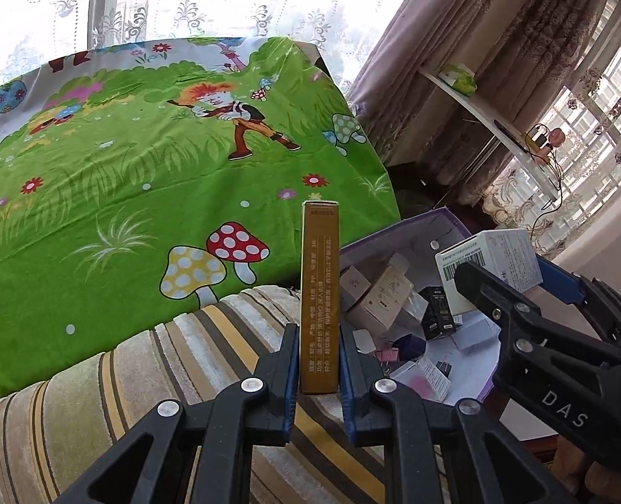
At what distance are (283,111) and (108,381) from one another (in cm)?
45.6

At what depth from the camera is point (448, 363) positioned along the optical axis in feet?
1.229

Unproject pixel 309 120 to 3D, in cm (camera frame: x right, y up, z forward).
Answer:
(-0.3, 21.7, 42.2)

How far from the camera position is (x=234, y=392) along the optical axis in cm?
7.0

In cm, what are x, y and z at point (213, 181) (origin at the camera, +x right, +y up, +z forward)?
(-11.6, 8.4, 31.0)

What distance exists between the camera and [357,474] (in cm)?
9.9

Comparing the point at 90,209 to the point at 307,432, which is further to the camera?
the point at 90,209

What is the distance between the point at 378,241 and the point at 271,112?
0.293m

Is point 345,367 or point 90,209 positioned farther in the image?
point 90,209

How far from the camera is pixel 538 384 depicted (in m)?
0.063

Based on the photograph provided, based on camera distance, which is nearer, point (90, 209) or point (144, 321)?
point (144, 321)

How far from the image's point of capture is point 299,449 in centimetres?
10.8

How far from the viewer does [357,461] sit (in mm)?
106

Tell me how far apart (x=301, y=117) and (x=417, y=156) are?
140.4cm

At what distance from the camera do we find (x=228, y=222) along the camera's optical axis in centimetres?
28.7

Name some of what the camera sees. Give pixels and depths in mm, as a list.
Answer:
- narrow gold box (319, 294): 106 mm
- striped cushion (140, 397): 114 mm

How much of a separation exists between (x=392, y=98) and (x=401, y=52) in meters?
0.208

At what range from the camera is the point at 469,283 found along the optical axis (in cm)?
12.6
